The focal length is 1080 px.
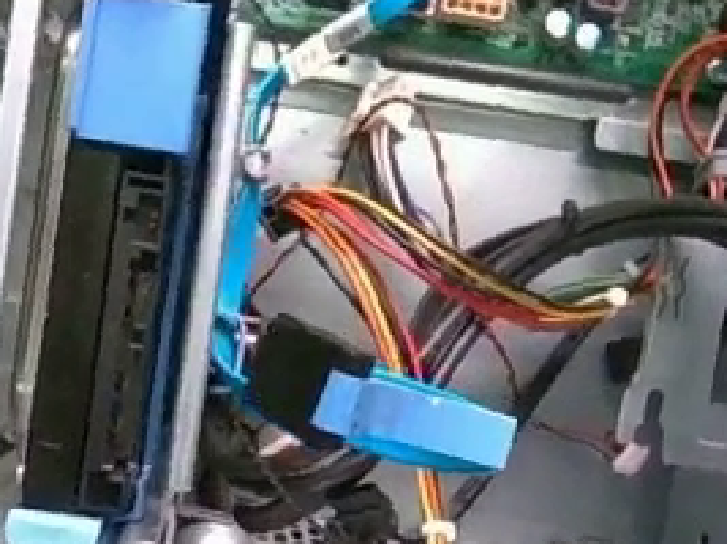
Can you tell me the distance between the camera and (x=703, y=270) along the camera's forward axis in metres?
0.301

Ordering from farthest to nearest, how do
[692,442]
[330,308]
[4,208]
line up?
[330,308], [692,442], [4,208]

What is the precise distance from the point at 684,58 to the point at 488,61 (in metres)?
0.056

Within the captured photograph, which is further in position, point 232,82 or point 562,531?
point 562,531

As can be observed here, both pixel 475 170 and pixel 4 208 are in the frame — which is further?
pixel 475 170

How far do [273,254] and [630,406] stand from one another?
0.115 m

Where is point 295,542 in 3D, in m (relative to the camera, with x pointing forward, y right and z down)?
(0.281, -0.018, 0.072)

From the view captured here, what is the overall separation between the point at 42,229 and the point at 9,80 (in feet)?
0.089

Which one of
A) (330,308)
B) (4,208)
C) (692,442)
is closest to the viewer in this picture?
(4,208)

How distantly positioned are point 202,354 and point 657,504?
0.207 metres

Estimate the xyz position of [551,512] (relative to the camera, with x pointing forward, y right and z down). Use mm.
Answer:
(353, 60, 78)

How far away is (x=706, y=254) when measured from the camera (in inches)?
11.84

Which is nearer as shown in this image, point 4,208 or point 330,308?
point 4,208

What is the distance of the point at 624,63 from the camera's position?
13.51 inches

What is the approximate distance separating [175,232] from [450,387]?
0.169 metres

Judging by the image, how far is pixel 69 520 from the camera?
0.181m

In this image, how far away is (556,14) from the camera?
1.089ft

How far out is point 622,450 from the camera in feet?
1.158

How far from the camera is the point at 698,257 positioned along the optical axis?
0.301 metres

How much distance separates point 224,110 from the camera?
19.8 cm

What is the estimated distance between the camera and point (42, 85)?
0.634 feet

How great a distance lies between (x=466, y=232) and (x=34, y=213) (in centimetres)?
18.0

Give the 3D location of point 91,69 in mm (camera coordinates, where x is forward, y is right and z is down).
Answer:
(186, -47, -35)
